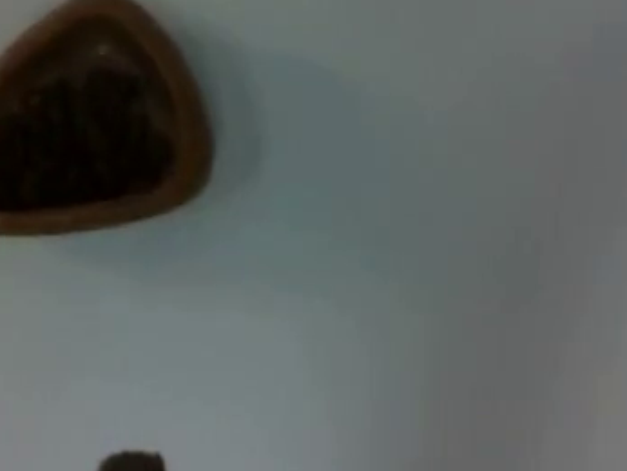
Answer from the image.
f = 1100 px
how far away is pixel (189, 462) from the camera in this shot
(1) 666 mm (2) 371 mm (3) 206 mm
(2)
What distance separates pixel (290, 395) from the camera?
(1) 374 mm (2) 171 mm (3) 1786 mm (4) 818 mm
(1)
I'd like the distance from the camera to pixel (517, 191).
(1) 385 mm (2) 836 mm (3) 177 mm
(1)
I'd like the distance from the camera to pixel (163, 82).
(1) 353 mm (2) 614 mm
(1)
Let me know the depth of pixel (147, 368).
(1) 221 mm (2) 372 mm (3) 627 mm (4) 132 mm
(2)
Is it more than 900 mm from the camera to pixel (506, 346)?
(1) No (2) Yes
(1)
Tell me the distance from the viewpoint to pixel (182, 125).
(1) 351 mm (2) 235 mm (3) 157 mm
(1)
